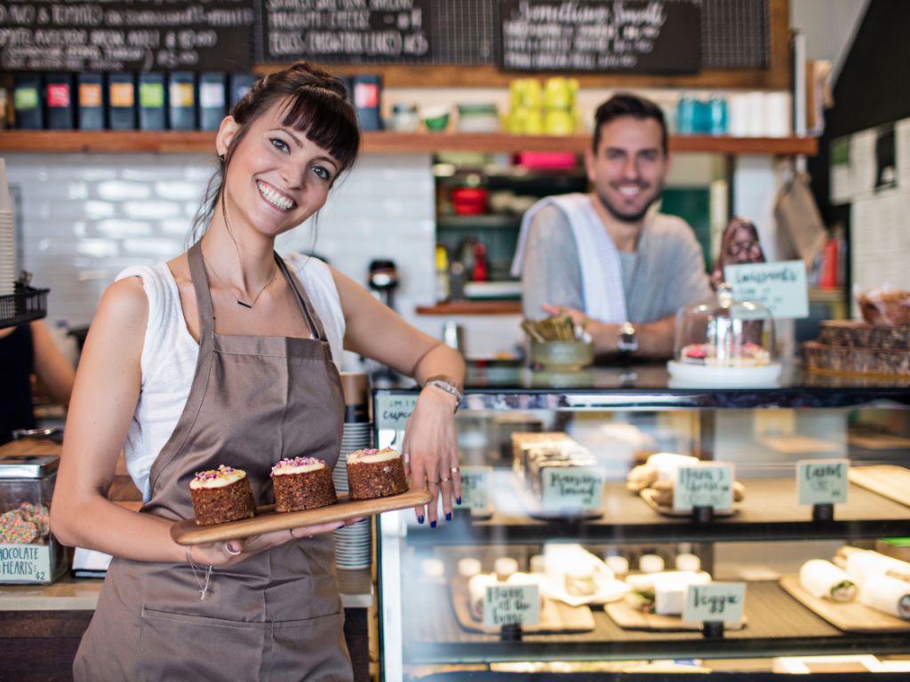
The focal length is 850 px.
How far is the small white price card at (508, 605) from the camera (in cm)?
203.1
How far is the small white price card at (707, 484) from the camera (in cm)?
209.0
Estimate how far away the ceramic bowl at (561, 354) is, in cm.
218.4
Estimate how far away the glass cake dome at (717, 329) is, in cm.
212.5
